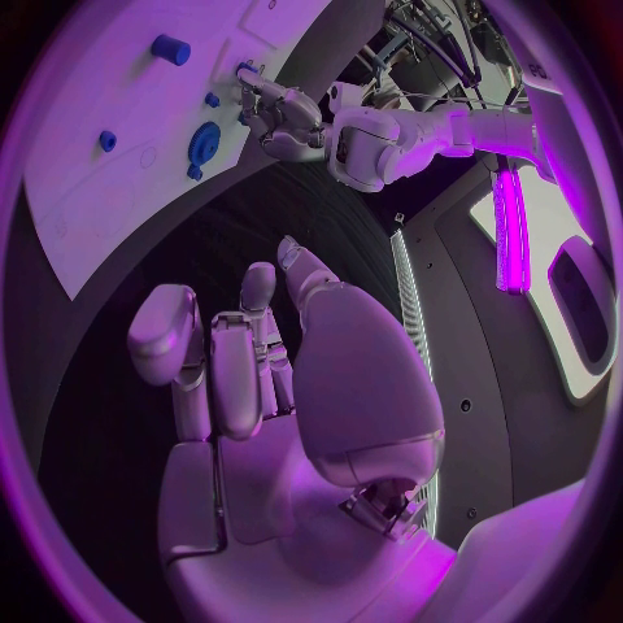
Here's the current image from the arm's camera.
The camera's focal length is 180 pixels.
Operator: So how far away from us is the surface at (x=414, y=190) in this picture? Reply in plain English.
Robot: Close to 2.26m.
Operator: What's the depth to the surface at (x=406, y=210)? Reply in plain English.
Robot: Somewhere near 2.49m.
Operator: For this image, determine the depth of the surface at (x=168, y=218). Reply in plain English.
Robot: Its depth is about 0.26m.
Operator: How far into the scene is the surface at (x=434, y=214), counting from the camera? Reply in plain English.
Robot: I'd estimate 2.06m.
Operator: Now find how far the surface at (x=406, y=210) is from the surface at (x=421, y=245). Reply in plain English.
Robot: 0.75m
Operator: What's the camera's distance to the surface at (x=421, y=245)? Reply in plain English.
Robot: Somewhere near 2.09m.
